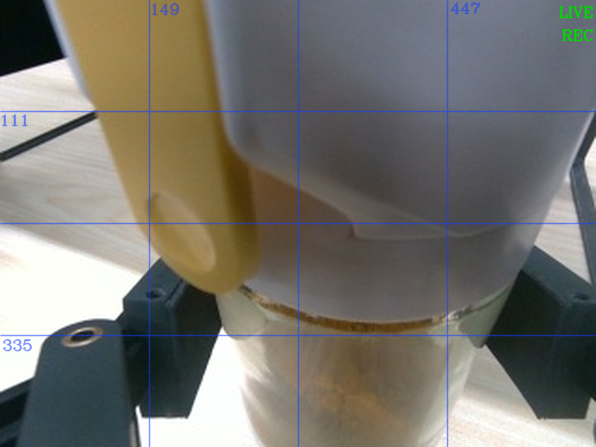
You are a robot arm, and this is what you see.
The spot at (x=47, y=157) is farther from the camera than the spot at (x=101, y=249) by 0.09 m.
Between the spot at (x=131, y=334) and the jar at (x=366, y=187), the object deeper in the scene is the spot at (x=131, y=334).
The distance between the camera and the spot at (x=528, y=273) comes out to 0.08 m.
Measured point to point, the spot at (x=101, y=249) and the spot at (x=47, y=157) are 0.15 m apart.
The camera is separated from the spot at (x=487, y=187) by 0.05 m.
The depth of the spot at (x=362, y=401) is 0.07 m.
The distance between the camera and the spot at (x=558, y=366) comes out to 0.07 m.
